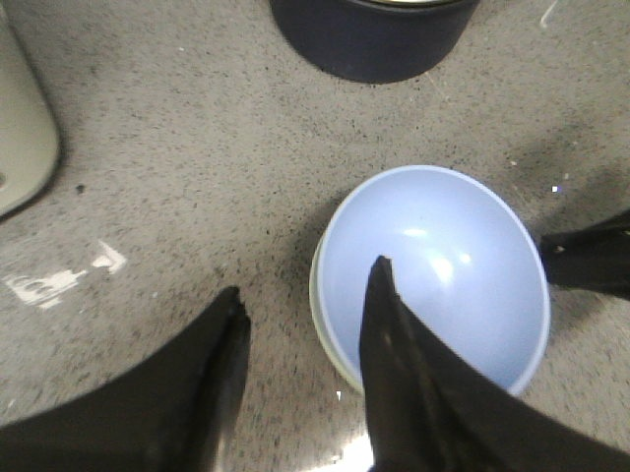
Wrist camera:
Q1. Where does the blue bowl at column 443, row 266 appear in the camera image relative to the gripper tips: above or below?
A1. above

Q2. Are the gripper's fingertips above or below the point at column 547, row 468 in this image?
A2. above

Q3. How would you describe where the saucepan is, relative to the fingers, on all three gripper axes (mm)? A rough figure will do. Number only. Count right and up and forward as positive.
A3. [+42, +72, +243]

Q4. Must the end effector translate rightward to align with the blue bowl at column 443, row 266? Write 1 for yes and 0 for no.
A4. 1

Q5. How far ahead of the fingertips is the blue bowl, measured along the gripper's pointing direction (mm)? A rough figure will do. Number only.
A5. 189

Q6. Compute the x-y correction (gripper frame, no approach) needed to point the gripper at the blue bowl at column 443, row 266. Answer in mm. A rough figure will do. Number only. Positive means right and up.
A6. [+87, -71]

